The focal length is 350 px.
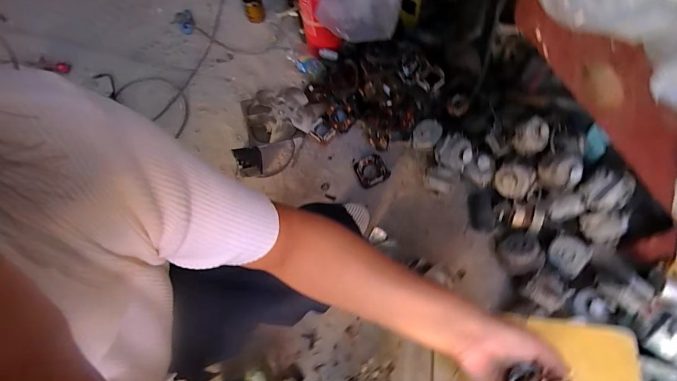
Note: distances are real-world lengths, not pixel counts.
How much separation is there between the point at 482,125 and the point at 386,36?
437 mm

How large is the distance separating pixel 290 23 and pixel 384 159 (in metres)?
0.63

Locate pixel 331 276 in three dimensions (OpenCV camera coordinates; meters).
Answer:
(-0.006, 0.088, 0.356)

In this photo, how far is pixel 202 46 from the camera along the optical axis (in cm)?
117.0

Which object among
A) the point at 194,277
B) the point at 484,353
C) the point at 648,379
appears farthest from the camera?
the point at 648,379

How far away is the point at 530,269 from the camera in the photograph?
0.80 meters

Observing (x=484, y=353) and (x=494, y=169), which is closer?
(x=484, y=353)

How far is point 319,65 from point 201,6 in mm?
521

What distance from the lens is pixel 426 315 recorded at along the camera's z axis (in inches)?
13.37

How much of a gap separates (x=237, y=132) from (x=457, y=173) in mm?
651

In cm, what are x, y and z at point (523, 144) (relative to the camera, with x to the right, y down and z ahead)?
(45.7, -11.3, 84.4)

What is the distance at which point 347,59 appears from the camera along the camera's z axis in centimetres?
106.7

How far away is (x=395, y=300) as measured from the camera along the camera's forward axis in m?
0.34

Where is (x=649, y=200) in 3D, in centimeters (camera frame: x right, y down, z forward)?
(72.7, 2.4, 79.3)

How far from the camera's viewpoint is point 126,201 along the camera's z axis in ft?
0.68

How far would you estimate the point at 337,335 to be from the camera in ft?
2.74

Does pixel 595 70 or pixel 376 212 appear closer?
pixel 595 70

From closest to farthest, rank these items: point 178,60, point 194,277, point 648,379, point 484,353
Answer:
1. point 484,353
2. point 194,277
3. point 648,379
4. point 178,60

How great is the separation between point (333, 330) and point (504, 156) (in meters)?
0.61

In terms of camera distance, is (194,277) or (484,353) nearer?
(484,353)

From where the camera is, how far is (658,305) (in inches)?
28.39

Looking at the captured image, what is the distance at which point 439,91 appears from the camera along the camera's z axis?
0.96m

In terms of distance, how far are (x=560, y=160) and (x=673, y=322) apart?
1.282ft
